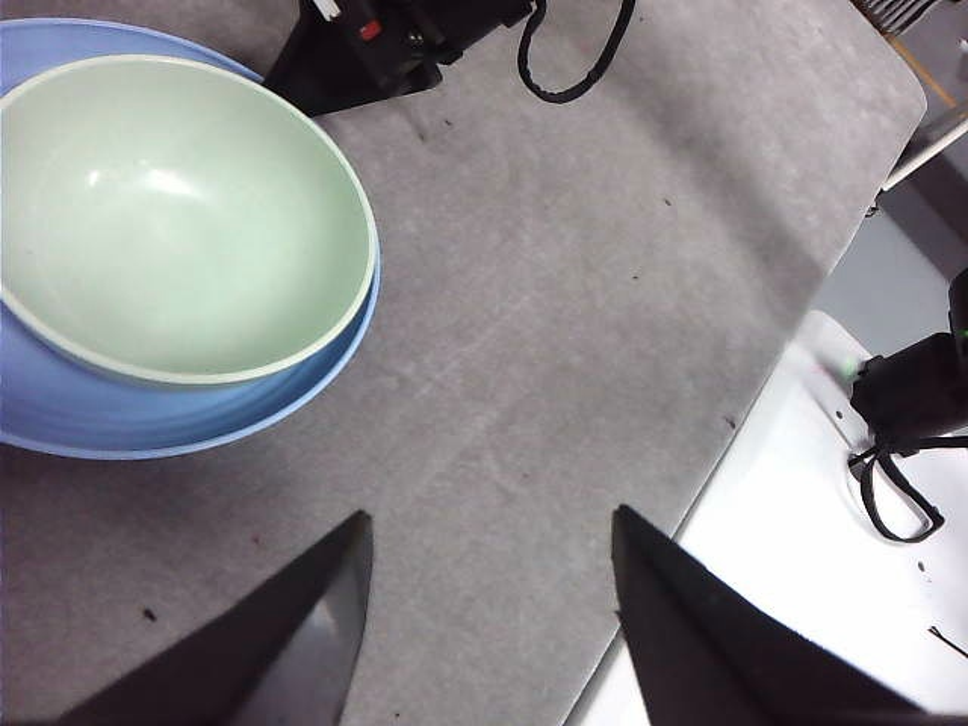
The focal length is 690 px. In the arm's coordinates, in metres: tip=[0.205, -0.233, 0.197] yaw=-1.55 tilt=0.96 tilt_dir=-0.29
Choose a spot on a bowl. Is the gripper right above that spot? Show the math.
Bowl: pixel (168, 212)
Spot straight below the gripper: (316, 663)
Gap right in the picture ≈ -0.090 m
Gap up in the picture ≈ 0.168 m
Picture right, in the arm's axes = (cos(yaw), sin(yaw)) = (cos(-1.55), sin(-1.55)) = (0.021, -1.000)
Picture up, in the arm's axes = (-sin(yaw), cos(yaw)) = (1.000, 0.021)
Move = gap right × picture right + gap up × picture up = -0.090 × (0.021, -1.000) + 0.168 × (1.000, 0.021) = (0.166, 0.094) m
New position = tip + move = (0.205, -0.233) + (0.166, 0.094) = (0.371, -0.139) m
Distance to move = √(0.166² + 0.094²) = 0.191 m
Lined up (within 0.02 m)? 0.191 ≥ 0.02, so no
